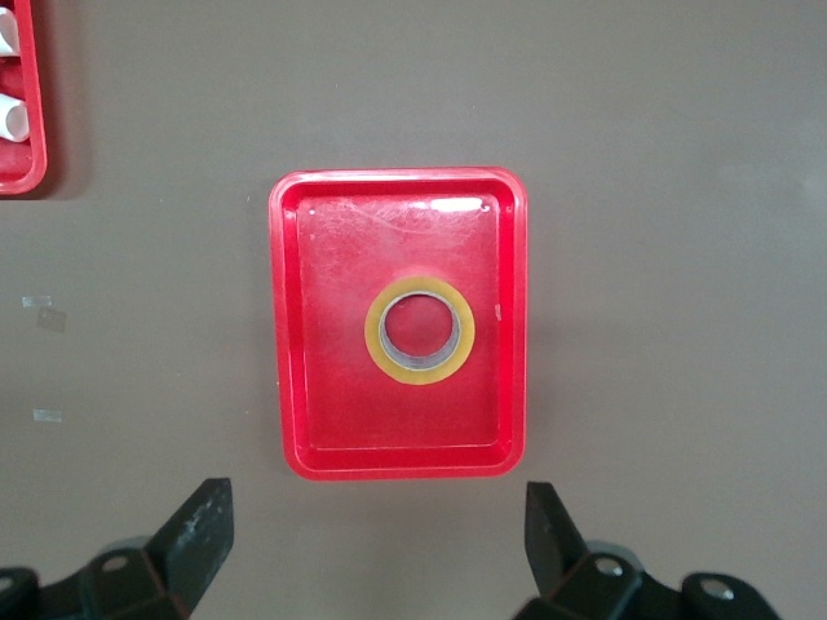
Q: Is the gripper's aim off the plain red tray at (352, 231) by no more than 5 centimetres? Write 1 for yes and 0 for no.
A: 0
Q: My fingers vs the tape at (408, 368): how far apart, left to right (centimetres)?
A: 0.6 centimetres to the right.
Q: Distance the end effector must still advance to draw even with the tape at (408, 368) (centimetres)?
A: Roughly 34.8 centimetres.
Q: Along the tool's pointing axis, how far past the tip is the plain red tray at (352, 231) (centimetres)?
A: Roughly 39.7 centimetres.
